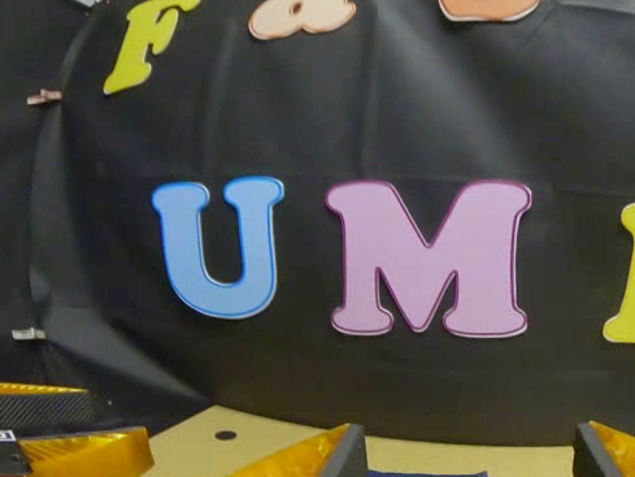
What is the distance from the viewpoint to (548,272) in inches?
24.27

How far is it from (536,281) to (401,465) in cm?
48.0

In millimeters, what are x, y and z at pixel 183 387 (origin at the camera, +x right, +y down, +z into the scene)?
(-366, 406, 958)

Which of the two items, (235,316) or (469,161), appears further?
(235,316)

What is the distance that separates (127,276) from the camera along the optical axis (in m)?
0.89

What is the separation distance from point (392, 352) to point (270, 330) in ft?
0.84

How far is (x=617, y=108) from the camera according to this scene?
531 mm

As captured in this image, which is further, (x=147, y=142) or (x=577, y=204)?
(x=147, y=142)

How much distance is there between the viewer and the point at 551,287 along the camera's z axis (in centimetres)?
61.7

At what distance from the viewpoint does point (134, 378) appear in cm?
93.8

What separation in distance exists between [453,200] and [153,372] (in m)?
0.84

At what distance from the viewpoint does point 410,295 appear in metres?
0.71

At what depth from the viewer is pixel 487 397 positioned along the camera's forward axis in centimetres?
69.6

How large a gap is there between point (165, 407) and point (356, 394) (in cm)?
54.5

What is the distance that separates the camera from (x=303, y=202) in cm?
77.8

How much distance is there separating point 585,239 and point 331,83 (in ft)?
1.85

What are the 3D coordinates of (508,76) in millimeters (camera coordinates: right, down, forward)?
(306, -324, 610)

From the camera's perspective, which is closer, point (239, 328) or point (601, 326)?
point (601, 326)

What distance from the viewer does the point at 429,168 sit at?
0.68 meters

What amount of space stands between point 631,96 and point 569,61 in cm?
13.1

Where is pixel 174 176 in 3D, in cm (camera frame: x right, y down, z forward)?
(-31.2, -14.4, 84.3)
